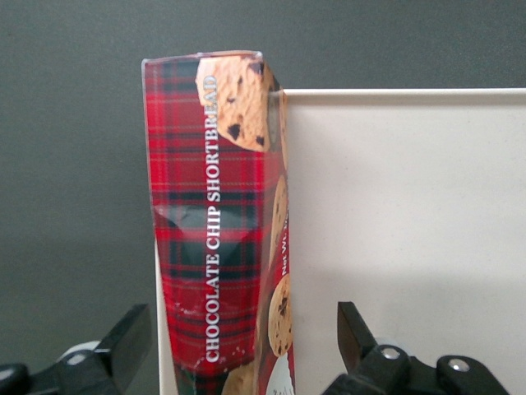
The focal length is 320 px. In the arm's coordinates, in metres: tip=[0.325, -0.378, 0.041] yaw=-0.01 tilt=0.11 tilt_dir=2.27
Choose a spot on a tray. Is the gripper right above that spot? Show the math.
Tray: pixel (403, 230)
Where the gripper would land: (241, 303)
Gap right in the image ≈ 0.091 m
Gap up in the image ≈ 0.033 m
Image right, in the arm's axes = (cos(yaw), sin(yaw)) = (cos(-0.01), sin(-0.01)) = (1.000, -0.010)
Image up, in the arm's axes = (-sin(yaw), cos(yaw)) = (0.010, 1.000)
Move = gap right × image right + gap up × image up = 0.091 × (1.000, -0.010) + 0.033 × (0.010, 1.000) = (0.091, 0.032) m
Goal = tip + move = (0.325, -0.378) + (0.091, 0.032) = (0.416, -0.346) m
Length of the move = √(0.091² + 0.032²) = 0.096 m
Lined up (within 0.02 m)? 0.096 ≥ 0.02, so no
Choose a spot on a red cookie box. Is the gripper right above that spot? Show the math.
Red cookie box: pixel (220, 222)
Where the gripper would land: (241, 303)
Gap right in the image ≈ 0.000 m
Gap up in the image ≈ 0.050 m
Image right, in the arm's axes = (cos(yaw), sin(yaw)) = (cos(-0.01), sin(-0.01)) = (1.000, -0.010)
Image up, in the arm's axes = (-sin(yaw), cos(yaw)) = (0.010, 1.000)
Move = gap right × image right + gap up × image up = 0.000 × (1.000, -0.010) + 0.050 × (0.010, 1.000) = (0.001, 0.050) m
Goal = tip + move = (0.325, -0.378) + (0.001, 0.050) = (0.326, -0.328) m
Length of the move = √(0.001² + 0.050²) = 0.050 m
Lined up (within 0.02 m)? 0.050 ≥ 0.02, so no
